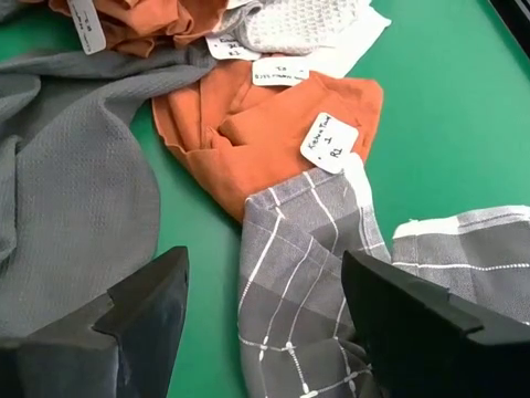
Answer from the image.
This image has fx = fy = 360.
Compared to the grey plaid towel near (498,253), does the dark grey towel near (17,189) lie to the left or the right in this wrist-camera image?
left
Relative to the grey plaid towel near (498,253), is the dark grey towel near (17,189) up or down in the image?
up
